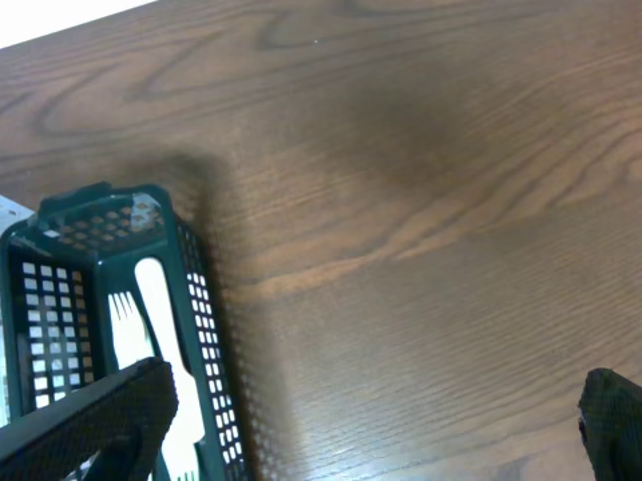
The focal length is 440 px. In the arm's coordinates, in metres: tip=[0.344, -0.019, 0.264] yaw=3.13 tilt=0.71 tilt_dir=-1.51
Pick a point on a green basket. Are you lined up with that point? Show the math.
Green basket: pixel (71, 251)
Where the gripper would land if it went straight down: (396, 370)
Error right in the image ≈ -0.266 m
Error up in the image ≈ 0.092 m
Image right, in the arm's axes = (cos(yaw), sin(yaw)) = (cos(3.13), sin(3.13)) = (-1.000, 0.012)
Image up, in the arm's axes = (-sin(yaw), cos(yaw)) = (-0.012, -1.000)
Move = error right · image right + error up · image up = -0.266 · (-1.000, 0.012) + 0.092 · (-0.012, -1.000) = (0.265, -0.095) m
Target = tip + move = (0.344, -0.019) + (0.265, -0.095) = (0.609, -0.114) m
Length of the move = √(0.265² + (-0.095)²) = 0.282 m
Lined up (within 0.02 m)? 0.282 ≥ 0.02, so no
